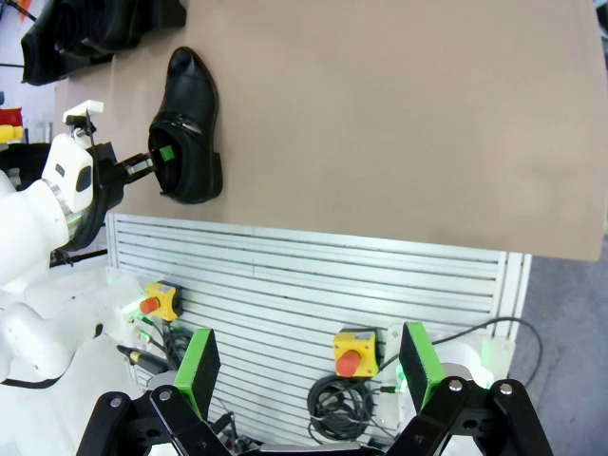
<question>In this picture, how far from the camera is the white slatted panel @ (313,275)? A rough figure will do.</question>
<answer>66 cm.</answer>
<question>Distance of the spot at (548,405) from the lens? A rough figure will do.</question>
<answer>113 cm.</answer>
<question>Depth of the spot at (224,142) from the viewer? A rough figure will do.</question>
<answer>53 cm.</answer>
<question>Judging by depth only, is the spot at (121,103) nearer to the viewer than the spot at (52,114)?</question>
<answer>Yes.</answer>
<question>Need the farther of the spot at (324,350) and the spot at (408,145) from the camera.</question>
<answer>The spot at (324,350).</answer>
